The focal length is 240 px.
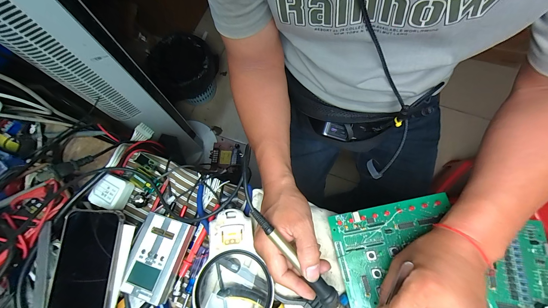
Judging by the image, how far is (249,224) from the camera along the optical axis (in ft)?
1.093

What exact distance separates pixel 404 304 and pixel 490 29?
28.7 cm

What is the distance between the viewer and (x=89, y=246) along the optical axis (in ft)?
1.090

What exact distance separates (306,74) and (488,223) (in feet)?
1.031

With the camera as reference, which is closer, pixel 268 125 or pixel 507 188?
pixel 507 188

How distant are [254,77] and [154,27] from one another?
124.3cm

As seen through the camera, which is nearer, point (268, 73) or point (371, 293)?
point (371, 293)

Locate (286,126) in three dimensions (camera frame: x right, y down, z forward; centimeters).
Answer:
(2.0, -4.4, 38.5)

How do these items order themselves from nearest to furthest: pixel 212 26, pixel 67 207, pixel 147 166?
1. pixel 67 207
2. pixel 147 166
3. pixel 212 26

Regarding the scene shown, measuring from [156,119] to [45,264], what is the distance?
49.9cm

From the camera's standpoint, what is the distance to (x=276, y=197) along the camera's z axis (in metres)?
0.311

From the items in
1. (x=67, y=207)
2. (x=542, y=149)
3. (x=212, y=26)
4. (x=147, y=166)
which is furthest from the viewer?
(x=212, y=26)

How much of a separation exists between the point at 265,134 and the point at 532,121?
310mm

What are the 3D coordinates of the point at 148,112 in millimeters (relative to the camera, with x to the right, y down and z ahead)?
(-367, -122, 708)

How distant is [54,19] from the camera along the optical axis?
17.38 inches

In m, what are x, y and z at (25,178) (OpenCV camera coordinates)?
(-0.361, 0.036, 0.353)

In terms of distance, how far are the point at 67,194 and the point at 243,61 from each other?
0.307 metres

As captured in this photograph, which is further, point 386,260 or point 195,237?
point 195,237

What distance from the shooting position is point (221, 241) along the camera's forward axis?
319 mm

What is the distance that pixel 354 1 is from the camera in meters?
0.257

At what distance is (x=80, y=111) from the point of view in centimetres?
69.6

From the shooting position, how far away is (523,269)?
30.9 centimetres

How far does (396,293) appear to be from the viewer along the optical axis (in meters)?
0.238
